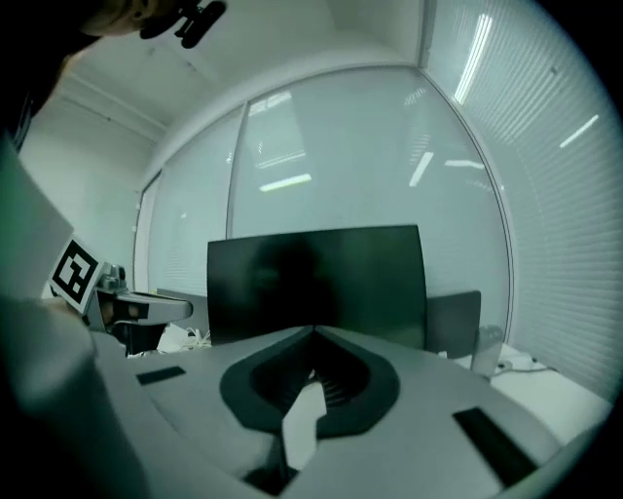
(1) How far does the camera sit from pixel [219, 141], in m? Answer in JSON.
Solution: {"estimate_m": 0.815}
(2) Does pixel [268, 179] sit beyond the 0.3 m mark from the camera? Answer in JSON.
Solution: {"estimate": true}
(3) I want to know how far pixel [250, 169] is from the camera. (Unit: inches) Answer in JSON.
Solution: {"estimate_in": 27.0}
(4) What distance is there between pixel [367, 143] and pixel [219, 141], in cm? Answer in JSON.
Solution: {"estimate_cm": 101.4}
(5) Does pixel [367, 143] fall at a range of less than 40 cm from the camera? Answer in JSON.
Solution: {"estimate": false}
